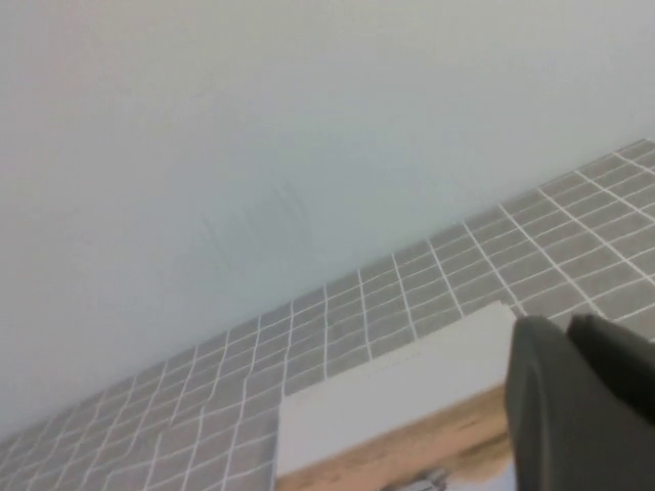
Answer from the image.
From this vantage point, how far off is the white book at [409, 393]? roughly 47.5 centimeters
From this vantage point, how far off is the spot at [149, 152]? roughly 71.7 centimeters
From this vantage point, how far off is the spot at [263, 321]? roughly 79.5 centimeters
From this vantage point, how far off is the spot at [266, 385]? roughly 63.8 centimeters
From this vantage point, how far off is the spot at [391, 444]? roughly 43.4 centimeters
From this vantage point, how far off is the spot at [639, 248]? roughly 53.1 centimeters
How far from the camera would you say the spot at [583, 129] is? roughly 71.4 centimeters
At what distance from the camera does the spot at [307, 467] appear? roughly 45.6 centimeters
